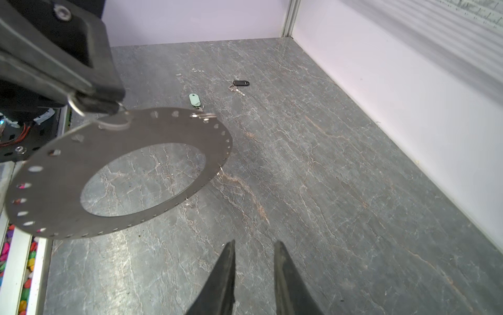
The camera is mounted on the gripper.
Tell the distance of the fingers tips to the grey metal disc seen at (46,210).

0.114 m

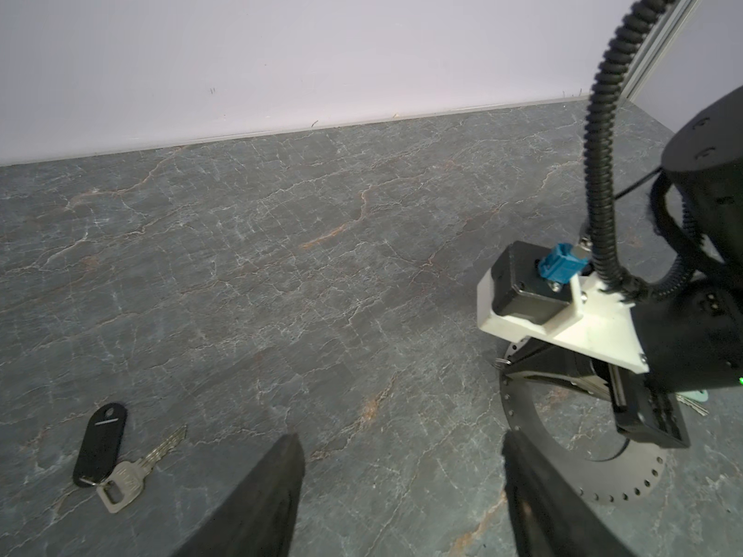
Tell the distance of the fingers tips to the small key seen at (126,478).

0.217 m

